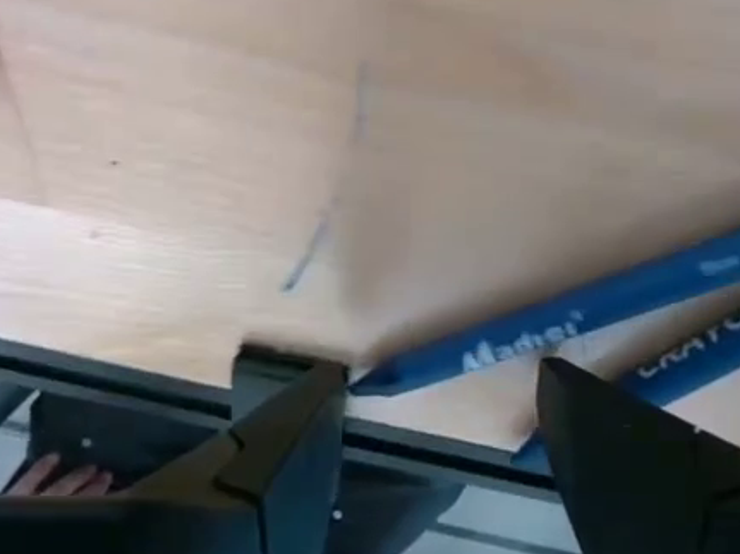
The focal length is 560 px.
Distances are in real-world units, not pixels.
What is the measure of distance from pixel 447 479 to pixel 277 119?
0.317 feet

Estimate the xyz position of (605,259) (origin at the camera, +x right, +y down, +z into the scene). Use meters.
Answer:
(0.039, -0.003, 0.091)

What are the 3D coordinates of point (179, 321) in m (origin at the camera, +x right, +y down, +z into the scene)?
(-0.041, 0.010, 0.120)

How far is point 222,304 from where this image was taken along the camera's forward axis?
11.4 centimetres

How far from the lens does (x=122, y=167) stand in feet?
0.314

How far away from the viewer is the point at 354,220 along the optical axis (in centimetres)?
9.5

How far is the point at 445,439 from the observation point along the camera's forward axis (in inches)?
5.19

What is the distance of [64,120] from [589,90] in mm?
81

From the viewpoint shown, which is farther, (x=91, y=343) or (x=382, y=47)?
(x=91, y=343)

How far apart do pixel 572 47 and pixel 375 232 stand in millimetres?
42

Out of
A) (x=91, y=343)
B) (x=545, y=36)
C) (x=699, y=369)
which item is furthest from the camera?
(x=91, y=343)

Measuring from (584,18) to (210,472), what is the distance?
2.77 inches

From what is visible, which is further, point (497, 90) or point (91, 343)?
point (91, 343)

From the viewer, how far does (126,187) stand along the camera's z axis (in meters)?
0.098

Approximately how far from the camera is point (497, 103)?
0.253ft

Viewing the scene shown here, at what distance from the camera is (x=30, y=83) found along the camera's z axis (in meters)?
0.088

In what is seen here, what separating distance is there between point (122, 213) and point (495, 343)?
0.072m

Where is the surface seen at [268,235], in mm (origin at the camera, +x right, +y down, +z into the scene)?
(-18, -7, 100)

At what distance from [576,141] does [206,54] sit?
5.4cm

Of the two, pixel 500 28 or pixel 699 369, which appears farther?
pixel 699 369

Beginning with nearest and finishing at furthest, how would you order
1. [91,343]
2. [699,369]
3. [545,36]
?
[545,36] < [699,369] < [91,343]

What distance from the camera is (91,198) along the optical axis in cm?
10.1

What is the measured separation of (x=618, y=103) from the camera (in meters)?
0.074
